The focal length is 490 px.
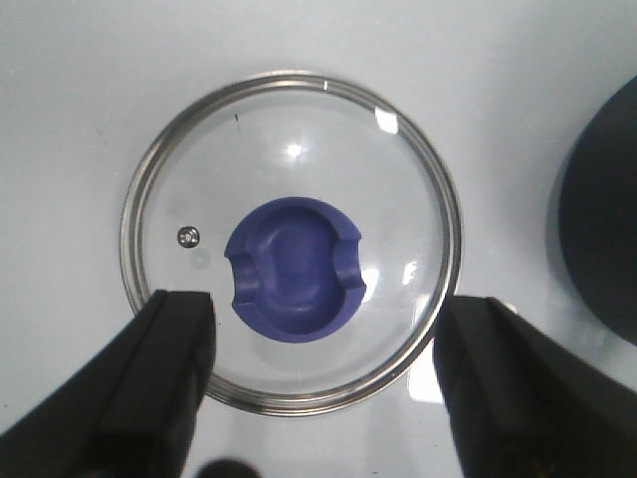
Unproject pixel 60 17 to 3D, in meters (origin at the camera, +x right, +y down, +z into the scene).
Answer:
(-0.125, -0.096, 0.237)

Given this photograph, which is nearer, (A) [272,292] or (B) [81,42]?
(A) [272,292]

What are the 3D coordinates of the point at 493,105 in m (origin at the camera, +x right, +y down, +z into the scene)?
(0.091, -0.058, 0.256)

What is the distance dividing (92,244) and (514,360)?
0.220 metres

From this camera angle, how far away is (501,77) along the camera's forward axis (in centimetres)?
25.5

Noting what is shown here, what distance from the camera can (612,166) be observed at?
225 mm

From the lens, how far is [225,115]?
248 millimetres

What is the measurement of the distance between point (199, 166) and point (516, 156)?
0.166m

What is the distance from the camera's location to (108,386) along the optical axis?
0.077 m

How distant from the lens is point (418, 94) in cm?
25.3

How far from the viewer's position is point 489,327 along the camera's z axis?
0.323ft

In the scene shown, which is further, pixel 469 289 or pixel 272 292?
pixel 469 289

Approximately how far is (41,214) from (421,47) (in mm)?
209

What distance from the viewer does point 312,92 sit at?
24.9cm

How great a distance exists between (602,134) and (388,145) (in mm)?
104

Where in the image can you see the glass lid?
(291, 240)

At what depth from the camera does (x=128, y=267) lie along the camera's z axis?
250 mm

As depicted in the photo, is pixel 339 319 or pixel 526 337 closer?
pixel 526 337
